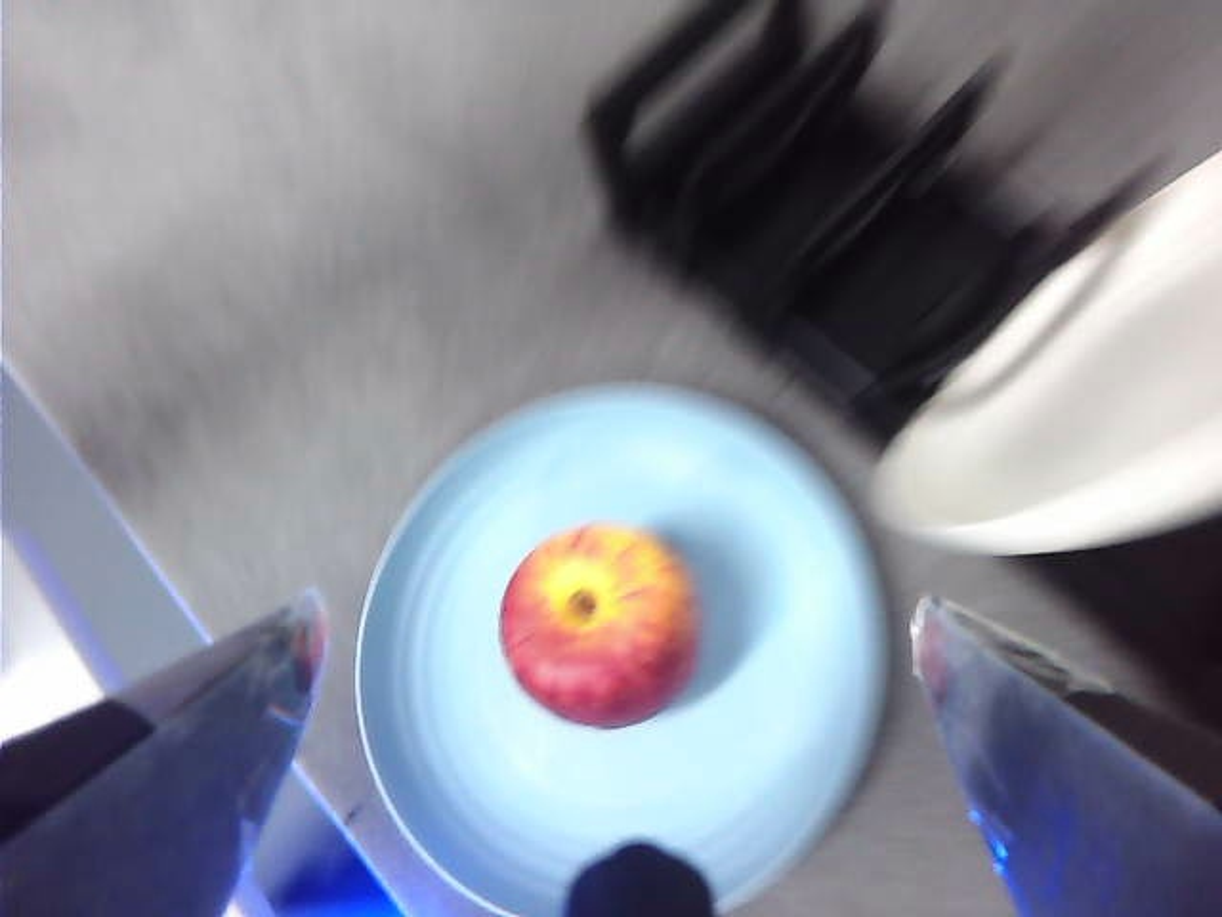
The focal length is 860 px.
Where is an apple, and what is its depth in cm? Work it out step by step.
Location: (600, 616)
Endpoints: (599, 524), (599, 726)
Span in the image = 726 − 524 = 202 px
Actual span ≈ 6.8 cm
Distance from the camera = focal length × actual span ÷ span in the image = 860 × 6.8 ÷ 202 = 29.0 cm
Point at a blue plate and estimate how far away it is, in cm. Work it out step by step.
Location: (506, 793)
Endpoints: (358, 658), (885, 640)
Span in the image = √((885 − 358)² + (658 − 640)²) = 527 px
Actual span ≈ 20.7 cm
Distance from the camera = focal length × actual span ÷ span in the image = 860 × 20.7 ÷ 527 = 33.8 cm
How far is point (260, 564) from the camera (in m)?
0.385
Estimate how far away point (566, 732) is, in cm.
33.8
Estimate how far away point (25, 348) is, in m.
0.439
